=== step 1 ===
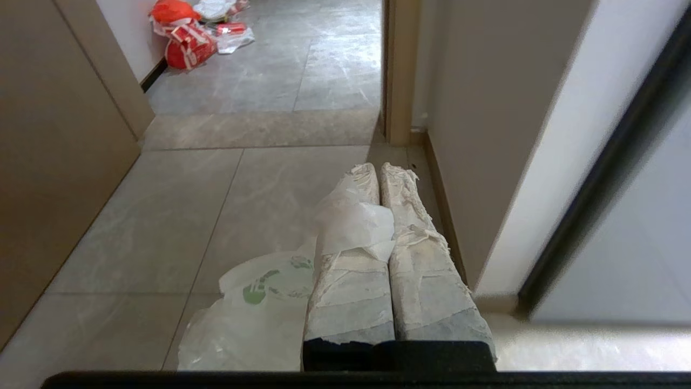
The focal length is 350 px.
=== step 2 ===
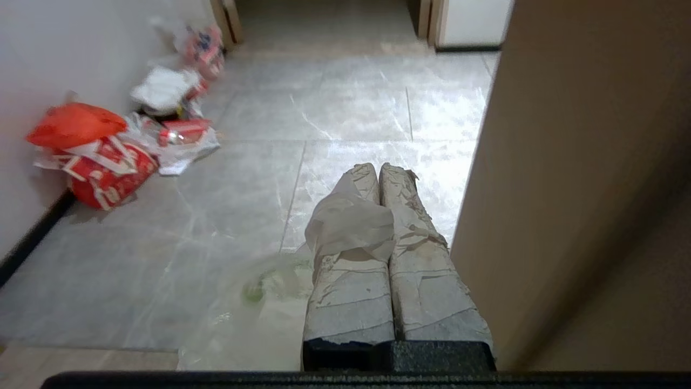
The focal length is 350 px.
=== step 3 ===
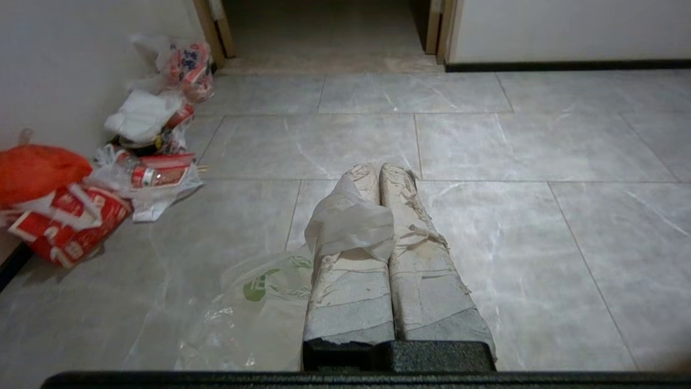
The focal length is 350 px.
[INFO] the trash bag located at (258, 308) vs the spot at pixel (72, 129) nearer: the trash bag located at (258, 308)
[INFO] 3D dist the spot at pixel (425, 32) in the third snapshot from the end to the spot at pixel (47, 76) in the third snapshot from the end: 107.0 cm
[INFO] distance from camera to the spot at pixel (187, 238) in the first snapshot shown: 103.9 cm
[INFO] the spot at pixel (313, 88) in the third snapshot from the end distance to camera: 162.2 cm
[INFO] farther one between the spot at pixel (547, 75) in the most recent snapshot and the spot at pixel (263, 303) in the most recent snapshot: the spot at pixel (547, 75) in the most recent snapshot
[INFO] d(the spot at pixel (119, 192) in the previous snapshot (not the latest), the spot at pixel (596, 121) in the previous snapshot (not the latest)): 131.4 cm
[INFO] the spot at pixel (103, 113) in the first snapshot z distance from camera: 116.2 cm
